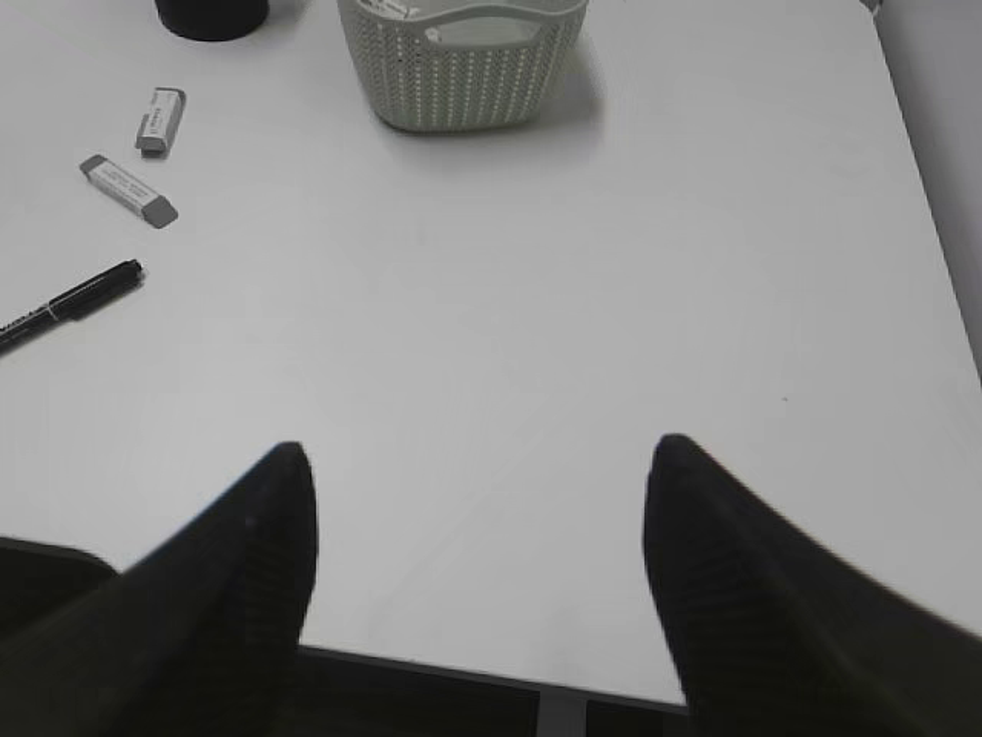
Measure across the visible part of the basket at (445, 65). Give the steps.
Physical span: about 12.9 cm
Opposite edges: (355, 66), (563, 66)
Span in pixels = 563 - 355 = 208 px
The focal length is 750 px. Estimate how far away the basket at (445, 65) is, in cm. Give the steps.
Depth = focal length * physical span / span in pixels = 750 * 12.9 / 208 = 46.5 cm
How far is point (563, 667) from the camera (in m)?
0.316
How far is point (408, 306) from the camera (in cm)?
41.4
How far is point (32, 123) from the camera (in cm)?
46.9
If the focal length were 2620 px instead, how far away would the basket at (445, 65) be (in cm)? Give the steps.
Depth = focal length * physical span / span in pixels = 2620 * 12.9 / 208 = 162.5 cm
